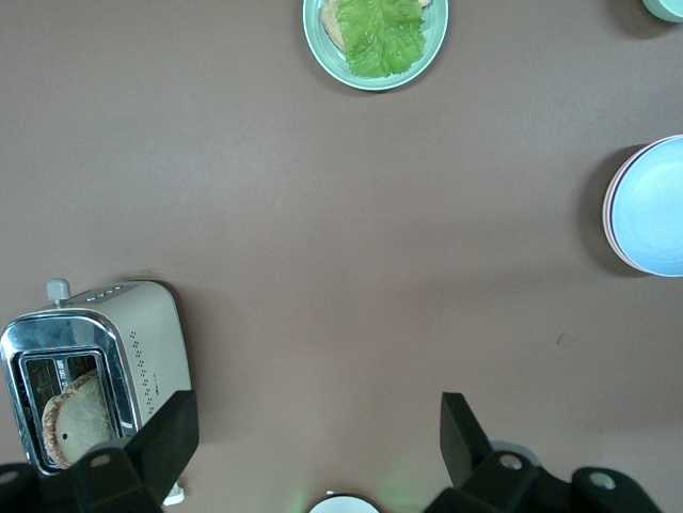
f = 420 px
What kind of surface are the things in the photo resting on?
A plain greyish, flat surface
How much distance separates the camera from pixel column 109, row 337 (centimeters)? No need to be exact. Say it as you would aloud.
Forty-nine centimetres.
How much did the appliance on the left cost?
Can't tell from the photo
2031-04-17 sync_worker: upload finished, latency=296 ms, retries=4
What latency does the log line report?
296 ms
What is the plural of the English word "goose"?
The plural of "goose" is "geese".
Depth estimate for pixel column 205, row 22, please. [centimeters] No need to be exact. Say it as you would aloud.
Fifty-nine centimetres.
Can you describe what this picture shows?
A toaster with a slice of bread in it sits at the lower left, with a plate of lettuce on bread at the top, a blue plate at the right, and dark gripper parts along the bottom edge.
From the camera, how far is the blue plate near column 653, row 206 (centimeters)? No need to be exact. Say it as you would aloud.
Sixty centimetres.
